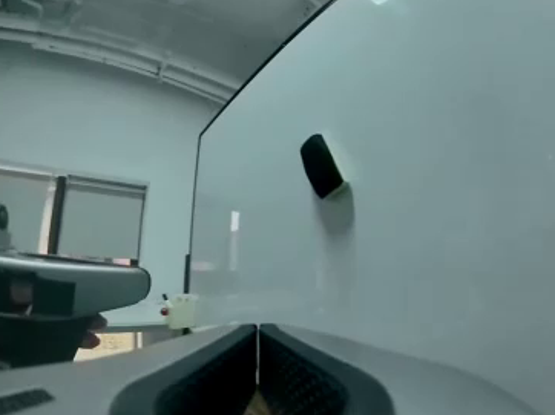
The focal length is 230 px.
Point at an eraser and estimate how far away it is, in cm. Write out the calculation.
Location: (322, 167)
Opposite edges: (307, 139), (332, 193)
Span in pixels = √((332 − 307)² + (193 − 139)²) = 60 px
Actual span ≈ 9.8 cm
Depth = focal length × actual span / span in pixels = 230 × 9.8 / 60 = 37.6 cm
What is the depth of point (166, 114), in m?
2.009
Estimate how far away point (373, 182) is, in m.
0.310
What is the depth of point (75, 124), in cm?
156.9
